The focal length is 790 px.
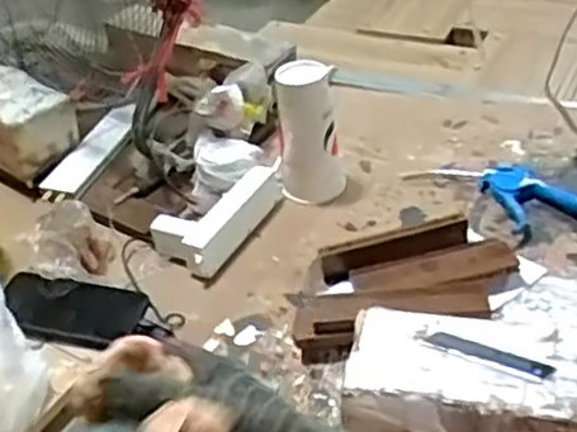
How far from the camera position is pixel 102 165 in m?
1.154

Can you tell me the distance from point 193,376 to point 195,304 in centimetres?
47.0

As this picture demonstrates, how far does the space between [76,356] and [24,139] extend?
388 millimetres

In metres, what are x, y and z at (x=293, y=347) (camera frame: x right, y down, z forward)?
(0.005, 0.137, 0.827)

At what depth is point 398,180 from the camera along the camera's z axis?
3.508 feet

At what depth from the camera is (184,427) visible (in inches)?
15.06

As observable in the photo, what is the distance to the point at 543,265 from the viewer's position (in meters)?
0.894

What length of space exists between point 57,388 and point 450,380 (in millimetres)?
393

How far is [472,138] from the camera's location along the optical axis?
44.97 inches

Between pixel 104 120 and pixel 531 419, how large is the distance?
80.6 centimetres

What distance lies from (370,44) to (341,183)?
1.118 meters

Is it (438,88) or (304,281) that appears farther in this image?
(438,88)

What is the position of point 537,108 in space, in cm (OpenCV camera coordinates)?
(35.7, -15.6, 118.2)

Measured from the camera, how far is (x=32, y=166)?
1113 millimetres

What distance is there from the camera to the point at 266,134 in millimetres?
1193

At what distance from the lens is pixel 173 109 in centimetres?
119.2

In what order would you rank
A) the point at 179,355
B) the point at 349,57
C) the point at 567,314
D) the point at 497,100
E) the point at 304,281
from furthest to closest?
the point at 349,57, the point at 497,100, the point at 304,281, the point at 567,314, the point at 179,355

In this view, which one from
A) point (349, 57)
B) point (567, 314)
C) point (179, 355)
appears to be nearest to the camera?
point (179, 355)

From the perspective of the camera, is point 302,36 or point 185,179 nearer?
point 185,179

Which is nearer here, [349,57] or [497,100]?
[497,100]

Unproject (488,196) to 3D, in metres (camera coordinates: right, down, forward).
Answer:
(0.244, -0.023, 0.996)

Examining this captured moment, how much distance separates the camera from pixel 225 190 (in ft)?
3.413

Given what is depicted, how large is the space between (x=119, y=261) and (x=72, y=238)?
72 mm
